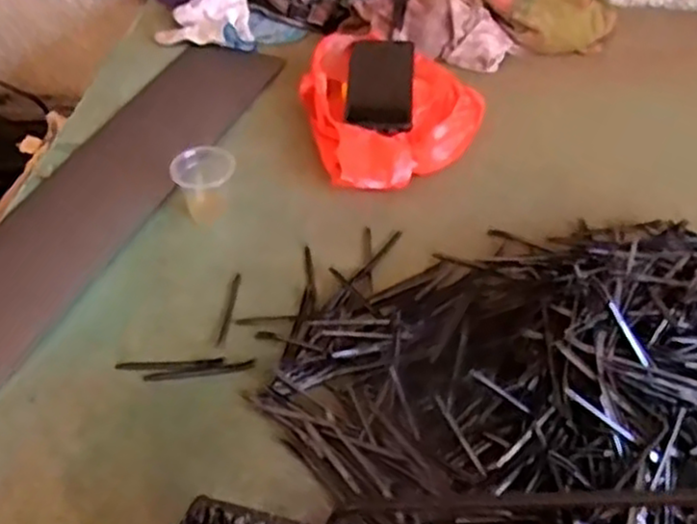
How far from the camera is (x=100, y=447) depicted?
0.596 m

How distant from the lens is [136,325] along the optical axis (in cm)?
67.2

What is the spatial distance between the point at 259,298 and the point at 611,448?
1.110 feet

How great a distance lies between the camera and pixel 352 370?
637 mm

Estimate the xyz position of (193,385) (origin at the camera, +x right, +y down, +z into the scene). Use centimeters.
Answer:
(-13.2, 10.5, 63.4)

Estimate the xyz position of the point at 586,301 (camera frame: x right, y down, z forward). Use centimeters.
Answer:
(17.9, 2.9, 55.7)

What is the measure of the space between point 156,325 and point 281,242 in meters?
0.150

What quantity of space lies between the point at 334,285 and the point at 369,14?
417 millimetres

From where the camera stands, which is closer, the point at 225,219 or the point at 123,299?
the point at 123,299

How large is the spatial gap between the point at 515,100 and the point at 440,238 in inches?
10.56

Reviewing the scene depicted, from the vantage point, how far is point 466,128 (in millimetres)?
821

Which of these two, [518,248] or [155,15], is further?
[155,15]

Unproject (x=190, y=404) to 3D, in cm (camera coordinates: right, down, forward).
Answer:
(-13.2, 11.8, 62.0)

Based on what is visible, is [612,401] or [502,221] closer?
[612,401]

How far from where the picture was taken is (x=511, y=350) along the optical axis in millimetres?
586

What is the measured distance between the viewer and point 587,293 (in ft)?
1.830

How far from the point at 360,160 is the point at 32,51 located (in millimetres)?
805

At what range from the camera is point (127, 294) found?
27.46 inches

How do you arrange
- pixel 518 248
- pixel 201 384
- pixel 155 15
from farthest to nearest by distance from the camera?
pixel 155 15 → pixel 518 248 → pixel 201 384

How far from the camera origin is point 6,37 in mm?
1273

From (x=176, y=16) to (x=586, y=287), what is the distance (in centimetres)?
71.3

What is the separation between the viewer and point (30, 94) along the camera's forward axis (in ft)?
4.368

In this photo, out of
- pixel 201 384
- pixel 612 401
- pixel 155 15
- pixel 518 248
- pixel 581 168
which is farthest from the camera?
pixel 155 15
